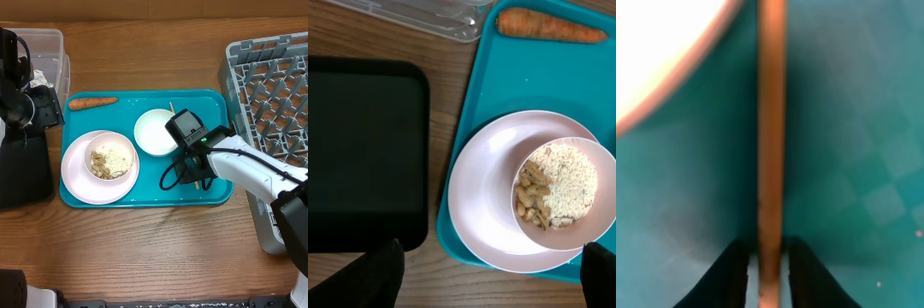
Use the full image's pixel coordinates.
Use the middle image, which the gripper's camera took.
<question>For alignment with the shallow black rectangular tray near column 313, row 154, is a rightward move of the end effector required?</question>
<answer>No.</answer>
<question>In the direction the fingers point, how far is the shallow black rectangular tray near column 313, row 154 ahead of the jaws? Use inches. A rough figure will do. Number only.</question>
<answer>7</answer>
